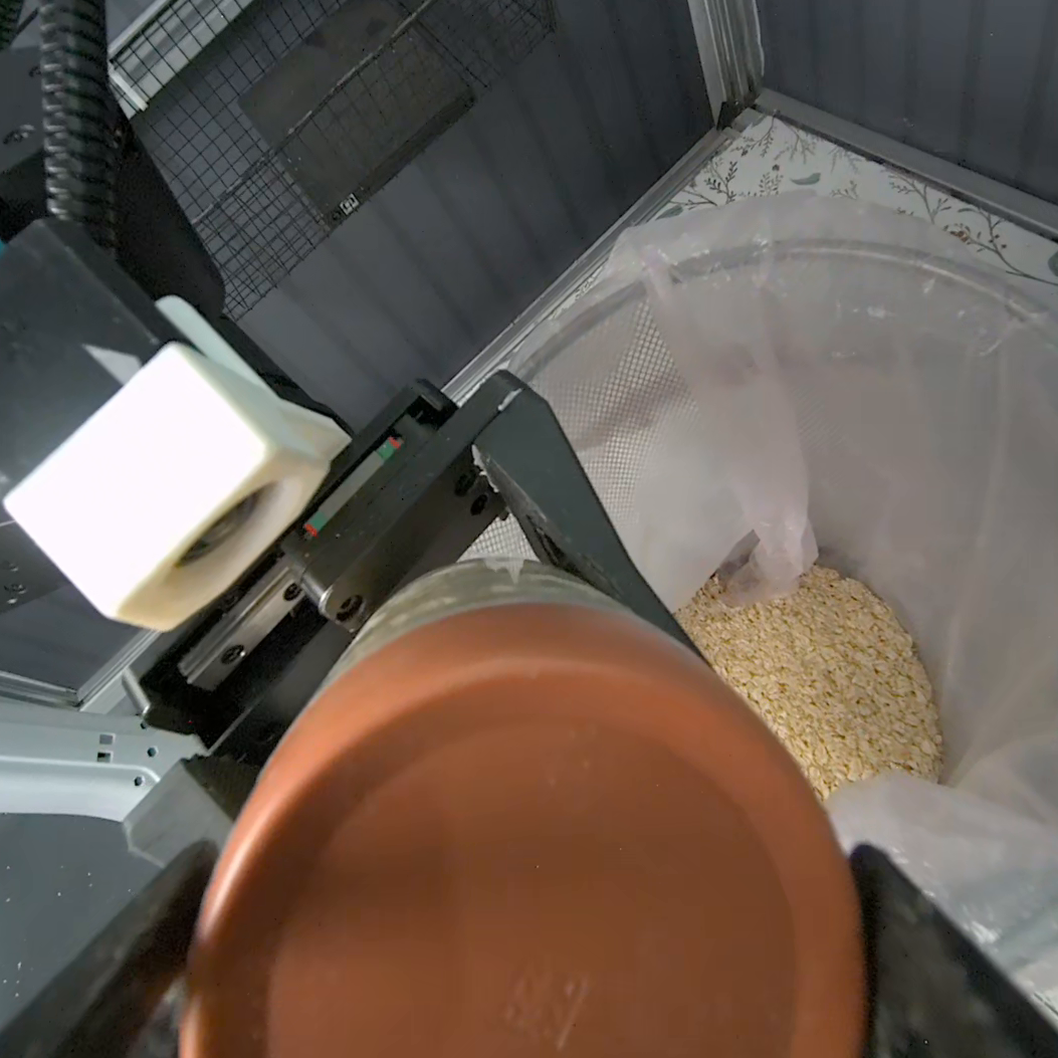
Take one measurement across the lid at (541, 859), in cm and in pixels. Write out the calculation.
Physical span ~ 6.9 cm
Edges: (222, 859), (843, 859)
Span in the image = 843 - 222 = 621 px
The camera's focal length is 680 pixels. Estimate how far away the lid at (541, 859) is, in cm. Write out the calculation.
Distance from the camera = focal length * physical span / span in the image = 680 * 6.9 / 621 = 7.6 cm
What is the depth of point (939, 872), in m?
0.178
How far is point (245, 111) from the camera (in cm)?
51.5
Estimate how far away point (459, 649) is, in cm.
7.5
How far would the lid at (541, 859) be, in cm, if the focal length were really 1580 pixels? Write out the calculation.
Distance from the camera = focal length * physical span / span in the image = 1580 * 6.9 / 621 = 17.6 cm
